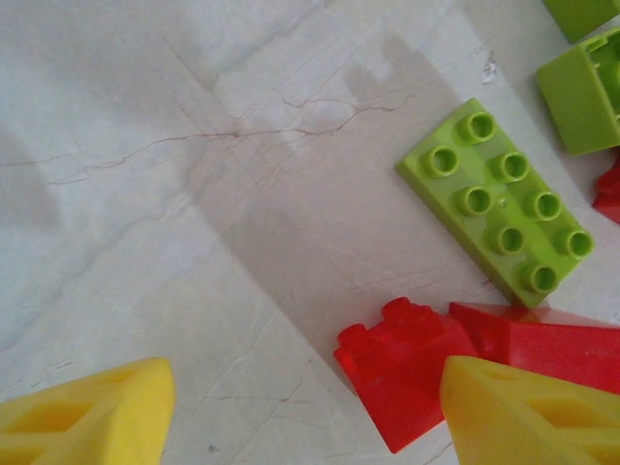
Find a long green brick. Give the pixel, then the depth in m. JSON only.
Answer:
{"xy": [504, 202], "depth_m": 0.118}

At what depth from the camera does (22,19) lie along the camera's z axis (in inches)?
4.43

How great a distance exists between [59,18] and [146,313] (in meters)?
0.093

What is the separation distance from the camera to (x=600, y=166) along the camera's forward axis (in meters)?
0.133

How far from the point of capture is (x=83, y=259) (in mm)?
113

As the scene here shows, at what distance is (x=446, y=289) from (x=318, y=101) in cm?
7.4

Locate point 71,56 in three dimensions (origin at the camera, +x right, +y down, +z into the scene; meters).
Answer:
(-0.071, -0.054, 0.114)

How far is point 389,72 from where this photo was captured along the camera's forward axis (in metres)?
0.125

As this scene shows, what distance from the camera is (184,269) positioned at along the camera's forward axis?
0.117 metres

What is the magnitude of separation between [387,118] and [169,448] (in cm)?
12.4

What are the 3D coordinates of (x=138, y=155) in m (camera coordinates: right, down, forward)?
(-0.051, -0.024, 0.116)

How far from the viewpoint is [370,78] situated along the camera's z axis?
4.88 inches

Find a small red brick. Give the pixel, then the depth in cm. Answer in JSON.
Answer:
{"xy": [402, 373], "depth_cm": 9.5}

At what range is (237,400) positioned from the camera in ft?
0.387

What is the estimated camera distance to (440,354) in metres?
0.095

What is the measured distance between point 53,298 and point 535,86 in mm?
171
